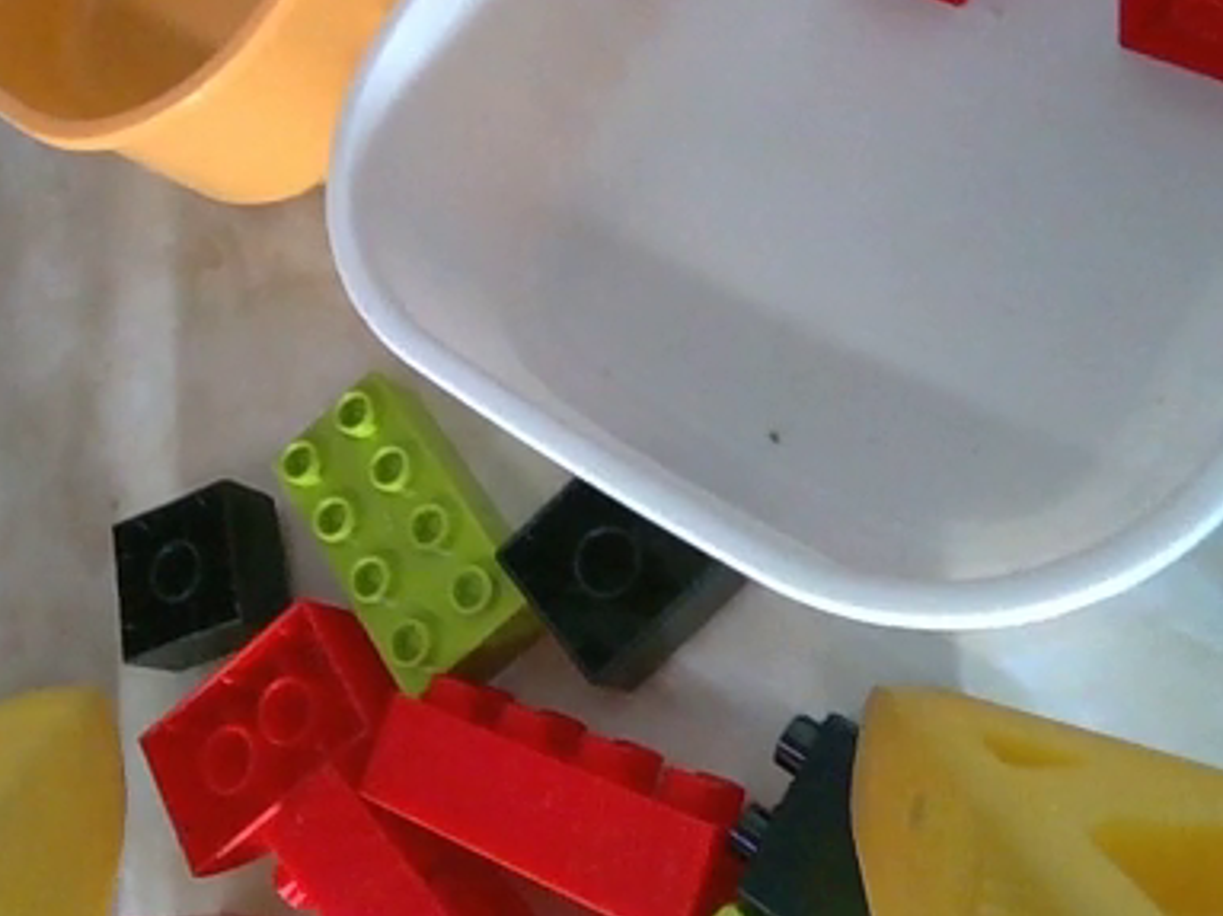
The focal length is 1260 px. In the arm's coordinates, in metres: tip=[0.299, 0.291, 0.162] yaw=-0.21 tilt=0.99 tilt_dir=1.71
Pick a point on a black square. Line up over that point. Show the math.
Black square: pixel (614, 585)
Where the gripper would land: (887, 826)
Offset right in the picture ~ -0.039 m
Offset up in the picture ~ 0.041 m
Picture right, in the arm's axes = (cos(yaw), sin(yaw)) = (cos(-0.21), sin(-0.21)) = (0.978, -0.208)
Picture up, in the arm's axes = (-sin(yaw), cos(yaw)) = (0.208, 0.978)
Move = offset right * picture right + offset up * picture up = -0.039 * (0.978, -0.208) + 0.041 * (0.208, 0.978) = (-0.030, 0.048) m
Target = tip + move = (0.299, 0.291) + (-0.030, 0.048) = (0.269, 0.339) m
Distance to move = sqrt((-0.030)**2 + 0.048**2) = 0.057 m
Lined up already (within 0.02 m)? 0.057 >= 0.02, so no
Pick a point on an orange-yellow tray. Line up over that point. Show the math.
Orange-yellow tray: pixel (158, 11)
Where the gripper would land: (887, 826)
Offset right in the picture ~ -0.177 m
Offset up in the picture ~ 0.227 m
Picture right, in the arm's axes = (cos(yaw), sin(yaw)) = (cos(-0.21), sin(-0.21)) = (0.978, -0.208)
Picture up, in the arm's axes = (-sin(yaw), cos(yaw)) = (0.208, 0.978)
Move = offset right * picture right + offset up * picture up = -0.177 * (0.978, -0.208) + 0.227 * (0.208, 0.978) = (-0.126, 0.259) m
Target = tip + move = (0.299, 0.291) + (-0.126, 0.259) = (0.173, 0.550) m
Distance to move = sqrt((-0.126)**2 + 0.259**2) = 0.288 m
Lined up already (within 0.02 m)? 0.288 >= 0.02, so no
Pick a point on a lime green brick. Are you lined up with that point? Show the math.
Lime green brick: pixel (407, 528)
Where the gripper would land: (887, 826)
Offset right in the picture ~ -0.082 m
Offset up in the picture ~ 0.056 m
Picture right, in the arm's axes = (cos(yaw), sin(yaw)) = (cos(-0.21), sin(-0.21)) = (0.978, -0.208)
Picture up, in the arm's axes = (-sin(yaw), cos(yaw)) = (0.208, 0.978)
Move = offset right * picture right + offset up * picture up = -0.082 * (0.978, -0.208) + 0.056 * (0.208, 0.978) = (-0.069, 0.072) m
Target = tip + move = (0.299, 0.291) + (-0.069, 0.072) = (0.230, 0.363) m
Distance to move = sqrt((-0.069)**2 + 0.072**2) = 0.100 m
Lined up (within 0.02 m)? 0.100 >= 0.02, so no
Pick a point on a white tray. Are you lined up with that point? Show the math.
White tray: pixel (934, 304)
Where the gripper would land: (887, 826)
Offset right in the picture ~ 0.021 m
Offset up in the picture ~ 0.091 m
Picture right, in the arm's axes = (cos(yaw), sin(yaw)) = (cos(-0.21), sin(-0.21)) = (0.978, -0.208)
Picture up, in the arm's axes = (-sin(yaw), cos(yaw)) = (0.208, 0.978)
Move = offset right * picture right + offset up * picture up = 0.021 * (0.978, -0.208) + 0.091 * (0.208, 0.978) = (0.039, 0.085) m
Target = tip + move = (0.299, 0.291) + (0.039, 0.085) = (0.338, 0.376) m
Distance to move = sqrt(0.039**2 + 0.085**2) = 0.094 m
Lined up (within 0.02 m)? 0.094 >= 0.02, so no
